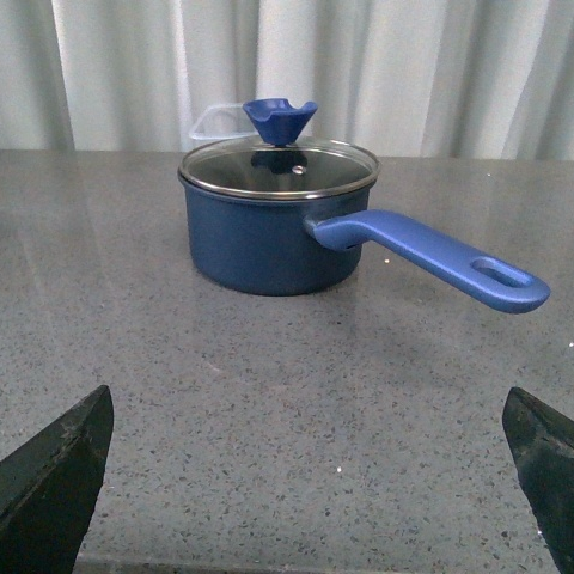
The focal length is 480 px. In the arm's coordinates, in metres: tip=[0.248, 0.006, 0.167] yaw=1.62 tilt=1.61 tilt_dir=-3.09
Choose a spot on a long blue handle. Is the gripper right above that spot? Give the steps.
Long blue handle: at (487, 278)
Where the gripper would land: below the picture
Gap right in the picture: about 0.098 m
Gap up in the picture: about 0.124 m
Picture right, in the arm's axes = (cos(yaw), sin(yaw)) = (cos(1.62), sin(1.62)) = (-0.049, 0.999)
Picture up, in the arm's axes = (-sin(yaw), cos(yaw)) = (-0.999, -0.049)
Move = gap right * picture right + gap up * picture up = 0.098 * (-0.049, 0.999) + 0.124 * (-0.999, -0.049) = (-0.129, 0.092) m
Goal = tip + move = (0.248, 0.006) + (-0.129, 0.092) = (0.119, 0.098) m
Length of the move = sqrt((-0.129)^2 + 0.092^2) = 0.158 m
Lined up (within 0.02 m)? 0.158 >= 0.02, so no
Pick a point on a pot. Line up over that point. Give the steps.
Pot: at (281, 220)
Where the gripper would land: below the picture
Gap right in the picture: about 0.005 m
Gap up in the picture: about 0.259 m
Picture right, in the arm's axes = (cos(yaw), sin(yaw)) = (cos(1.62), sin(1.62)) = (-0.049, 0.999)
Picture up, in the arm's axes = (-sin(yaw), cos(yaw)) = (-0.999, -0.049)
Move = gap right * picture right + gap up * picture up = 0.005 * (-0.049, 0.999) + 0.259 * (-0.999, -0.049) = (-0.259, -0.008) m
Goal = tip + move = (0.248, 0.006) + (-0.259, -0.008) = (-0.011, -0.002) m
Length of the move = sqrt((-0.259)^2 + (-0.008)^2) = 0.259 m
Lined up to begin with (within 0.02 m)? 0.259 >= 0.02, so no
